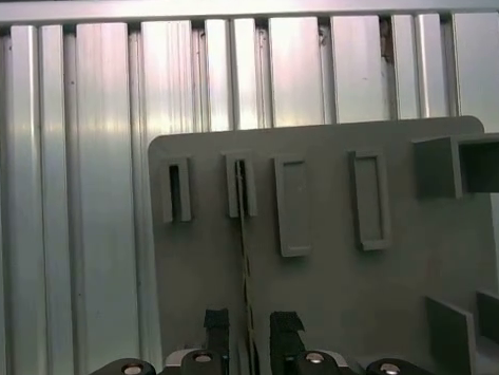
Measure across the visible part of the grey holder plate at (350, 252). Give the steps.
Physical size ≈ 20.5 cm
Edge pixels: (158, 279), (495, 257)
Size in the image = sqrt((495 - 158)^2 + (279 - 257)^2) = 338 px
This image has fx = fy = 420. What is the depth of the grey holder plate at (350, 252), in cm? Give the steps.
Distance = focal length * physical size / size in the image = 420 * 20.5 / 338 = 25.5 cm
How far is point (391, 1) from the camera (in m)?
0.264
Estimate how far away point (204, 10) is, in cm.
26.0
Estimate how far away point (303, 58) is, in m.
0.261
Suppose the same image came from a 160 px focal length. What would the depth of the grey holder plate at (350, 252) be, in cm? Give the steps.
Distance = focal length * physical size / size in the image = 160 * 20.5 / 338 = 9.7 cm
